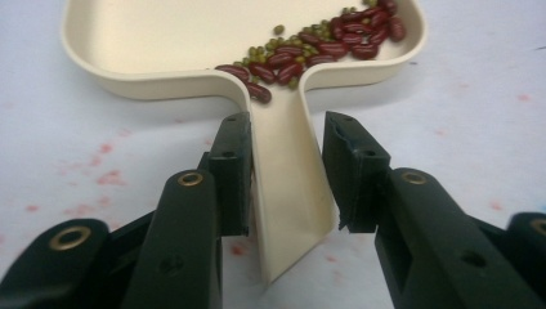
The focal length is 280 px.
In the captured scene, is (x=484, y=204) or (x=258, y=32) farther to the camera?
(x=258, y=32)

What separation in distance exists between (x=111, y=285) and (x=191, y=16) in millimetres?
147

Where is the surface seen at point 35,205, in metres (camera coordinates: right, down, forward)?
(-0.098, 0.021, 0.114)

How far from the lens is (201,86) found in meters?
0.123

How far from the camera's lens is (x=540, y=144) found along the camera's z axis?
5.84 inches

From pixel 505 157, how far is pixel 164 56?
183 millimetres

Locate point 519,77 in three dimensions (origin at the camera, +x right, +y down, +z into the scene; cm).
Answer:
(14.7, -4.6, 16.6)

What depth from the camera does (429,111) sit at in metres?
0.150

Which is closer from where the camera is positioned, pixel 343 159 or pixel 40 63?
pixel 343 159

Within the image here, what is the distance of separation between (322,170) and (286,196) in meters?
0.018

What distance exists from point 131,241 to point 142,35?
0.121 meters

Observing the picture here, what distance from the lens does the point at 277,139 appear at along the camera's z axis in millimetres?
122

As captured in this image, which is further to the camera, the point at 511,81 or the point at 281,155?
the point at 511,81

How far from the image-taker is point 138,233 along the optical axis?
67 mm

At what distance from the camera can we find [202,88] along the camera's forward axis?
12.4cm

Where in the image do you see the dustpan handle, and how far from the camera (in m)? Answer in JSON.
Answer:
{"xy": [287, 169], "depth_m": 0.117}

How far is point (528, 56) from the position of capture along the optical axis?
0.174 metres

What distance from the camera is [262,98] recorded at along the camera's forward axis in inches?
4.97
